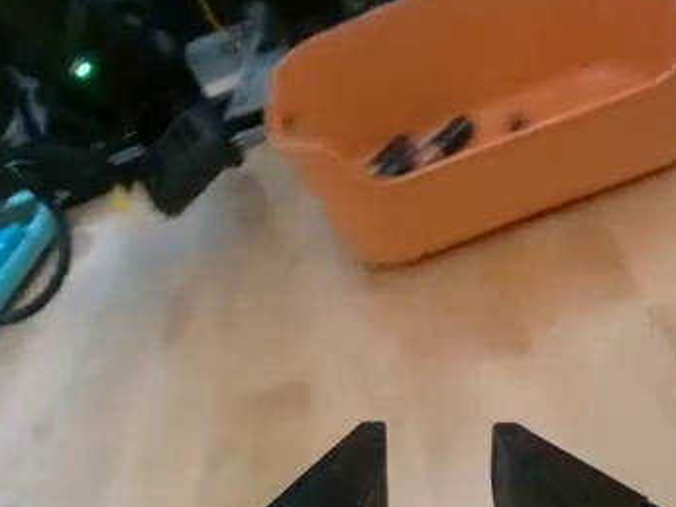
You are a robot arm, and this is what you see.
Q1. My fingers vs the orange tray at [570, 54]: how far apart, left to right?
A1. I'd say 9.2 centimeters to the right.

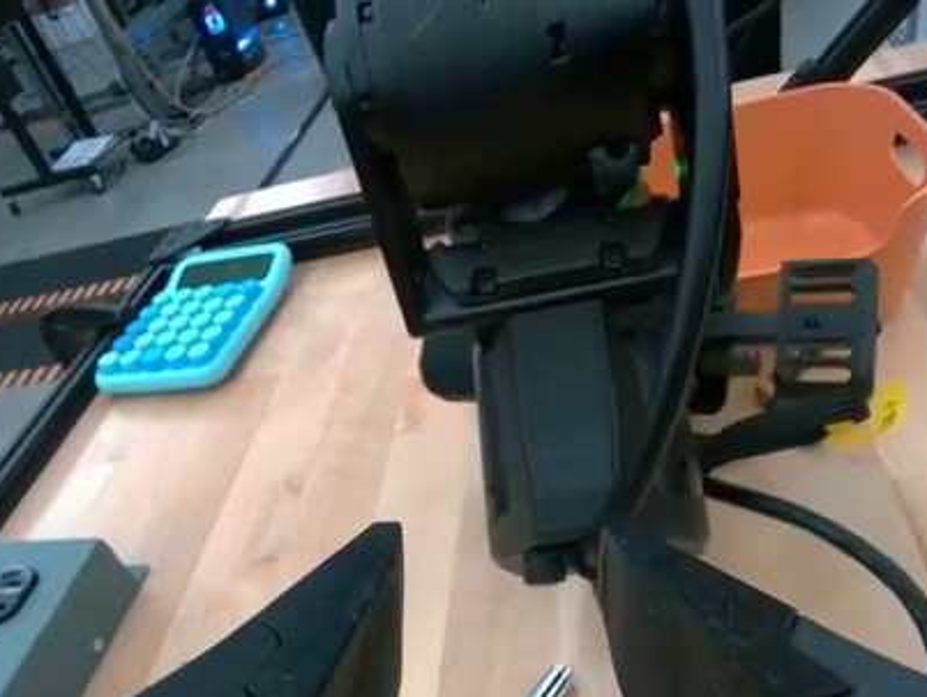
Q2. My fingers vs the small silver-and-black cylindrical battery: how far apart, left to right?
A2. I'd say 2.6 centimeters to the right.

